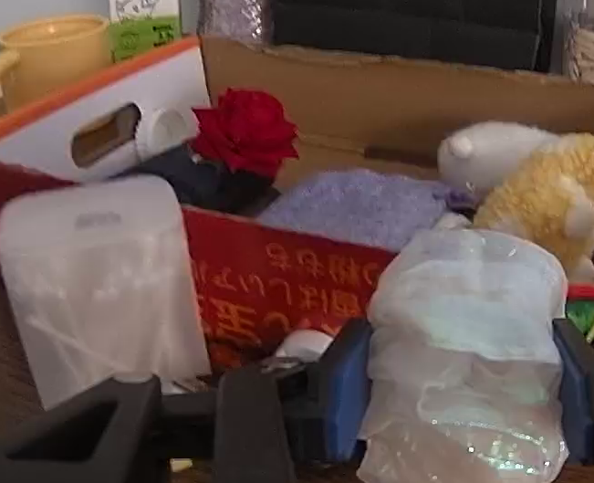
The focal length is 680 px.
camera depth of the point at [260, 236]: 22.8 cm.
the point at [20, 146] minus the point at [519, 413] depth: 21.9 cm.
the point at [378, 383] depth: 12.3 cm.
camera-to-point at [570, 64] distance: 51.0 cm.
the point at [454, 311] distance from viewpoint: 12.5 cm.
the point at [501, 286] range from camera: 13.2 cm.
